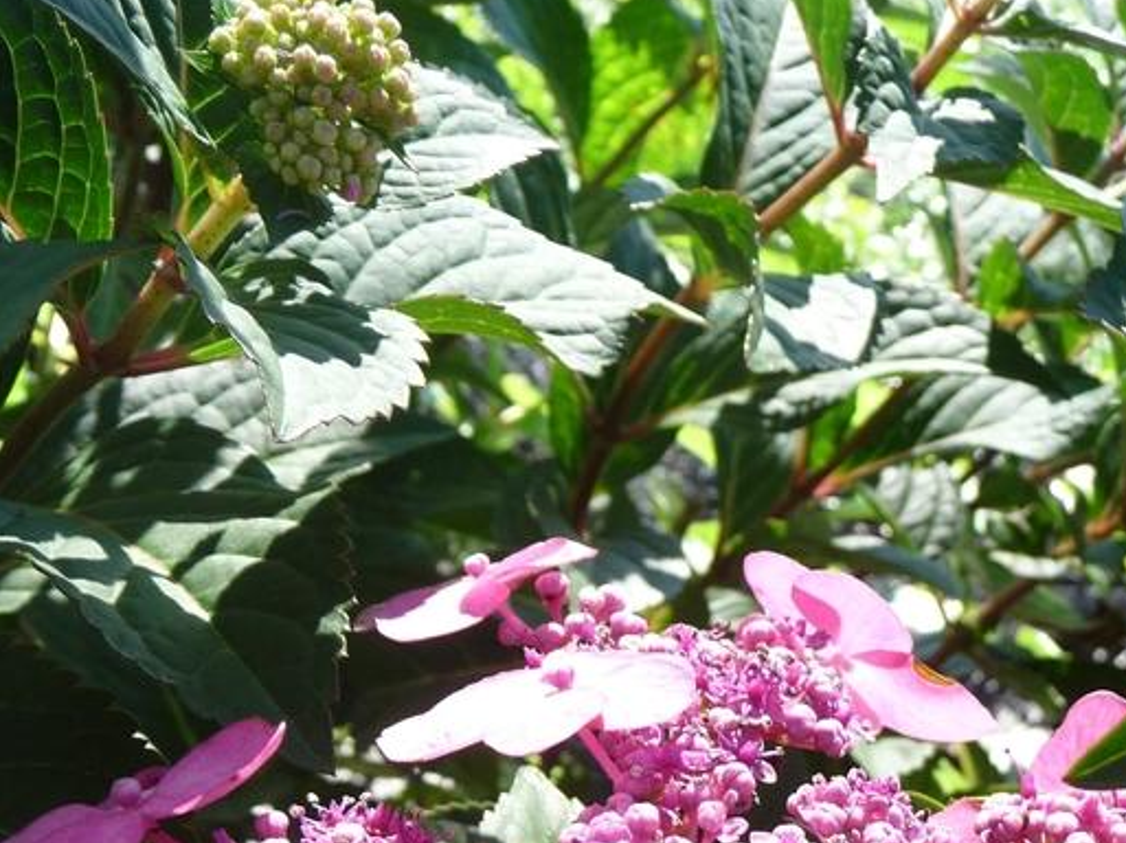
Prompt: Can you tell how far the green leaf at (183, 607) is from the camera?
Response: Around 0.358 metres.

